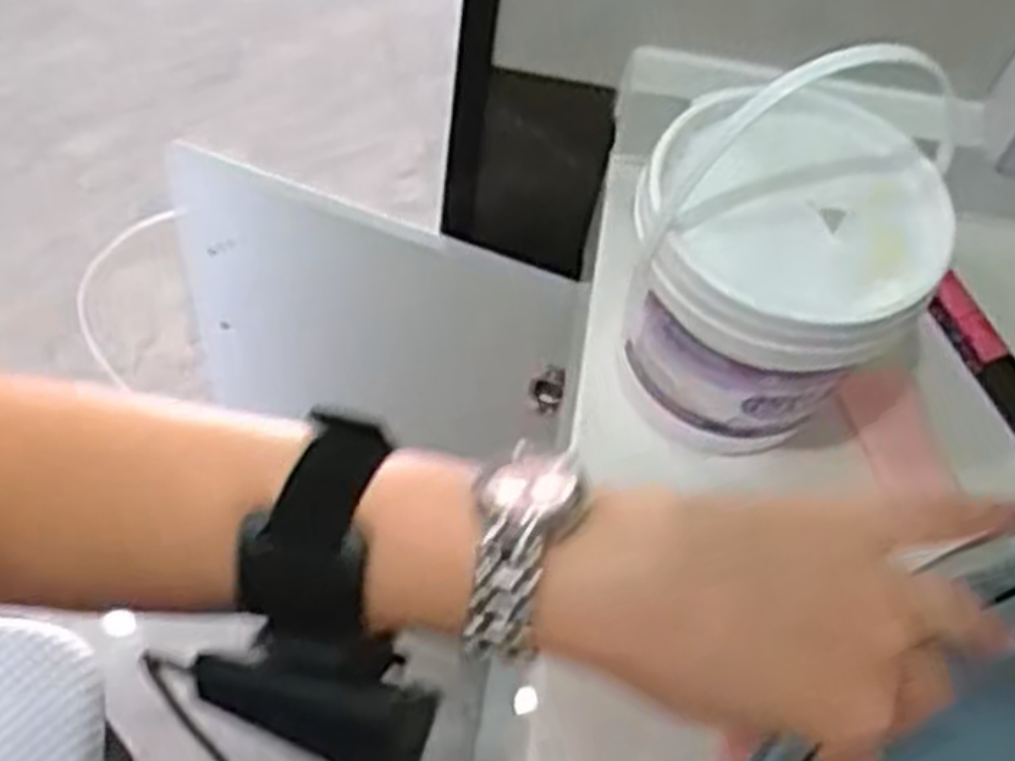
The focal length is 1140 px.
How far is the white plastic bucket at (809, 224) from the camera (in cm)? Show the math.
Opposite edges: (783, 73), (783, 443)
Real span ≈ 16.0 cm
Apparent span = 443 - 73 = 370 px
Distance = focal length · real span / apparent span = 1140 · 16.0 / 370 = 49.3 cm
